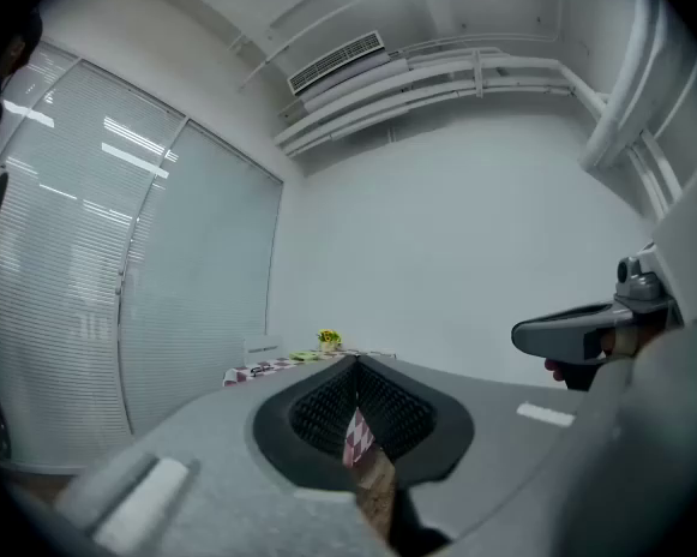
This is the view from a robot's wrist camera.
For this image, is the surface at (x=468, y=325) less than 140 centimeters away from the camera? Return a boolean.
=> true
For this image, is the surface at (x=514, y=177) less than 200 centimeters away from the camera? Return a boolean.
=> true
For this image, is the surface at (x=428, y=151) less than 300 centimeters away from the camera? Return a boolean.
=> true
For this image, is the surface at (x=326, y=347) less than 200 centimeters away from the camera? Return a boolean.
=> true
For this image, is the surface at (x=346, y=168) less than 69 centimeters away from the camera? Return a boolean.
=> false
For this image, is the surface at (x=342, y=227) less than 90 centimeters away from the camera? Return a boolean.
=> false
